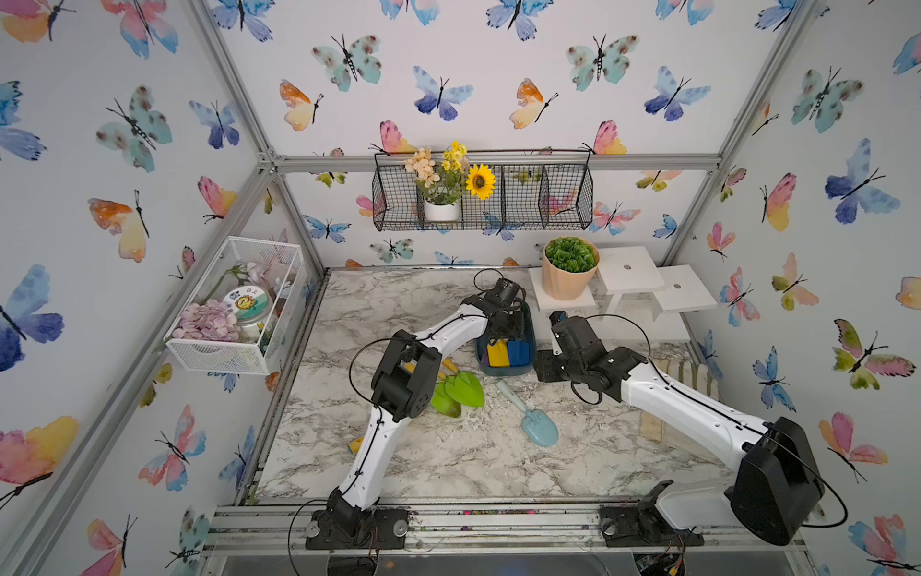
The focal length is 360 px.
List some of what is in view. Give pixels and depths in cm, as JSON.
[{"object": "round tin green lid", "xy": [252, 306], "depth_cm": 66.4}, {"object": "white pot with flowers", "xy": [448, 175], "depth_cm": 87.4}, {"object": "pink artificial hydrangea flowers", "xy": [212, 319], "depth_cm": 60.9}, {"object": "terracotta pot green plant", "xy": [570, 263], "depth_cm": 85.2}]
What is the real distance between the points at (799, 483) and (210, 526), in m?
1.032
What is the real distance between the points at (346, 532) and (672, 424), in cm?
57.9
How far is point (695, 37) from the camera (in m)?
0.751
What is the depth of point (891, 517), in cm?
57.5
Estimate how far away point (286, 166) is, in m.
0.950
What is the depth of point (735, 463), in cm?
44.6
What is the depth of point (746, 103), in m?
0.847
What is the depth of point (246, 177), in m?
0.898
